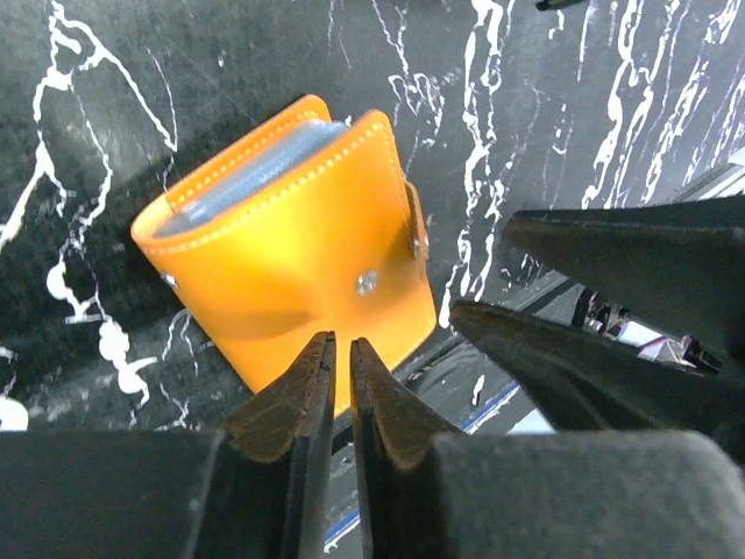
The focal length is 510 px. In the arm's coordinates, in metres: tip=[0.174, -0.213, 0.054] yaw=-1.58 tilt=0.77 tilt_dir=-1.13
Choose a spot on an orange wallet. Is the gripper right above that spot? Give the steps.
Orange wallet: at (290, 261)
Where the gripper would land: (311, 322)
Offset right in the picture ≈ -0.006 m
Offset up in the picture ≈ 0.024 m
Picture right, in the arm's axes = (cos(yaw), sin(yaw)) = (cos(-1.58), sin(-1.58)) = (-0.009, -1.000)
Picture up, in the arm's axes = (-sin(yaw), cos(yaw)) = (1.000, -0.009)
Move = offset right × picture right + offset up × picture up = -0.006 × (-0.009, -1.000) + 0.024 × (1.000, -0.009) = (0.024, 0.006) m
New position = tip + move = (0.174, -0.213) + (0.024, 0.006) = (0.198, -0.207) m
Distance to move = √(0.024² + 0.006²) = 0.025 m
Lined up (within 0.02 m)? 0.025 ≥ 0.02, so no
